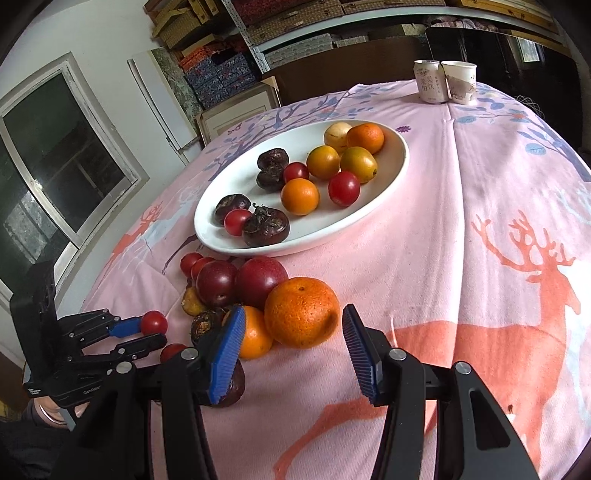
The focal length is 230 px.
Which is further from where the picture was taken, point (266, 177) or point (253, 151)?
point (253, 151)

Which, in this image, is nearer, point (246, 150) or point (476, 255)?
point (476, 255)

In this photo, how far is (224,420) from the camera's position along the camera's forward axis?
0.12 m

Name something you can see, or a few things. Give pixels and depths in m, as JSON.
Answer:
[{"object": "large orange", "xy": [302, 313], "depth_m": 0.122}]

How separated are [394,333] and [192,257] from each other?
20.1cm

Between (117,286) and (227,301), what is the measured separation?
0.28 m

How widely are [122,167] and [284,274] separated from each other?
1513 millimetres

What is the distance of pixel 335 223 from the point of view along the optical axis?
160 millimetres

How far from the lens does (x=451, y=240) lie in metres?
0.15

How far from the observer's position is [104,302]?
0.28m

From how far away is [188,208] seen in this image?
1.258 feet

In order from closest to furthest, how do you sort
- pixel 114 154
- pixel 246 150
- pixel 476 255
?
pixel 476 255
pixel 246 150
pixel 114 154

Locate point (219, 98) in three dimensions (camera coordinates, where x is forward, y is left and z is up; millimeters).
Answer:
(1369, 538, 1015)

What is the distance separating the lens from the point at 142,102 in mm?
1072

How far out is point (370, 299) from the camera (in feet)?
0.49

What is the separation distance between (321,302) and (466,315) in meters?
0.09

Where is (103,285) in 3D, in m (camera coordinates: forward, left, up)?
(0.320, 0.361, -0.081)

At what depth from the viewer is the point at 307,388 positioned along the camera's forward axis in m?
0.12
